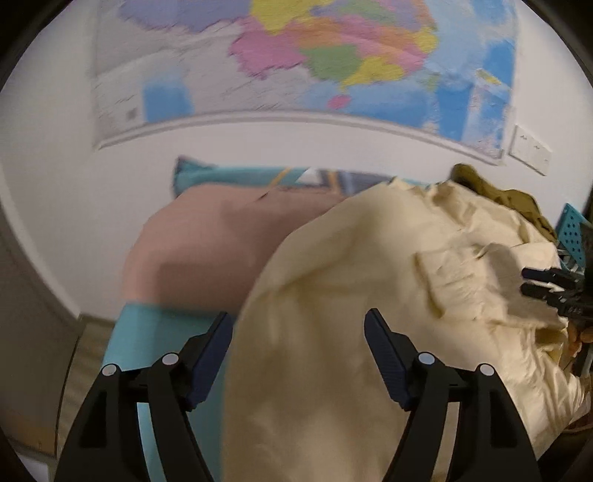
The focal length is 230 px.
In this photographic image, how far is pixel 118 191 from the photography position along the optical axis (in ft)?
1.299

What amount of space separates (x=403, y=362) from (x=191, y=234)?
267 millimetres

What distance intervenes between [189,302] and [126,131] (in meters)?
0.384

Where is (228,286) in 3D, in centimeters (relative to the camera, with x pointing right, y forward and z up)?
(-7.0, 22.0, -3.1)

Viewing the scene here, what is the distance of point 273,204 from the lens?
0.952 ft

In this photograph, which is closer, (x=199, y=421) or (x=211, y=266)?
(x=199, y=421)

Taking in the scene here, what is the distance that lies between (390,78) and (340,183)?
220mm

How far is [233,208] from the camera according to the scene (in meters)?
0.285

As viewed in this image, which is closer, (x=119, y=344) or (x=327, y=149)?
(x=119, y=344)

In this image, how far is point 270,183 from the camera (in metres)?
0.391

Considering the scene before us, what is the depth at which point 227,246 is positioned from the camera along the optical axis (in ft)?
0.819

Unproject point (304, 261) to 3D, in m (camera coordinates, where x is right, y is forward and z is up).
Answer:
(0.005, 0.199, -0.005)

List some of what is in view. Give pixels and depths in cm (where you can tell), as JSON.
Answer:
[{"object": "pink blanket", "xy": [215, 237], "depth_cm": 25.7}, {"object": "cream jacket", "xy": [333, 296]}, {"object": "bed", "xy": [155, 333], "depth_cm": 19.8}, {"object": "map", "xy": [333, 59]}, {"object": "sleeve cuff", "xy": [449, 270]}]

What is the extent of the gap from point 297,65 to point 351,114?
0.406ft

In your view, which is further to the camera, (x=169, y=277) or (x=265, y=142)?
(x=265, y=142)

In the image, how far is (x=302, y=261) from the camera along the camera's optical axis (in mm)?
198

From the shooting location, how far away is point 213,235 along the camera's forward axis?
260mm

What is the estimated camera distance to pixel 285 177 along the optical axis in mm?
390
